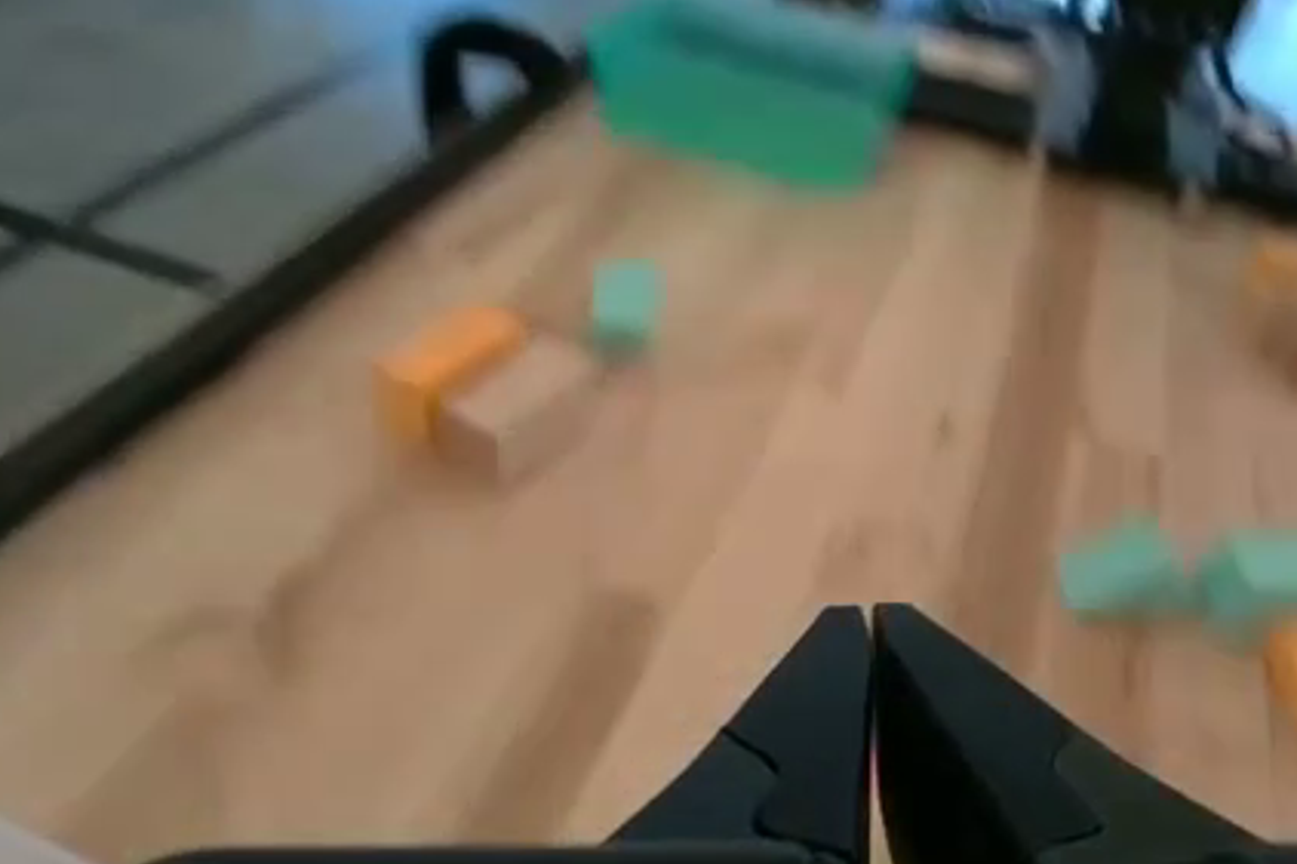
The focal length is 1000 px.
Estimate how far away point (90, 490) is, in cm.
37.2
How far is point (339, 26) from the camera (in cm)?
277.1
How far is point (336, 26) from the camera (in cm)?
276.8
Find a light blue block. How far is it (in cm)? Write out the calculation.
Position in the image: (1123, 576)
Endpoints: (1058, 570), (1177, 562)
Span in the image = √((1177 − 1058)² + (570 − 562)²) = 119 px
Real span ≈ 4.6 cm
Distance from the camera = focal length × real span ÷ span in the image = 1000 × 4.6 ÷ 119 = 38.7 cm
